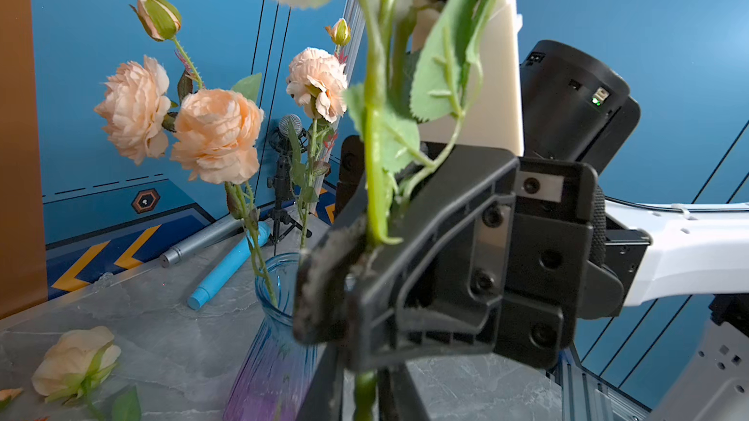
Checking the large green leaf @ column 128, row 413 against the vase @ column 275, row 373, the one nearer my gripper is the vase.
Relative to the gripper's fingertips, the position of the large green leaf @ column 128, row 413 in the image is lower.
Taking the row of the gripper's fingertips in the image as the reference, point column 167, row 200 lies above it.
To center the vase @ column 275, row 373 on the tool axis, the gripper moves 97 mm to the left and 256 mm down.
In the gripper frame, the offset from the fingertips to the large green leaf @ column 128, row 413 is 271 mm to the left, 312 mm down and 152 mm forward.
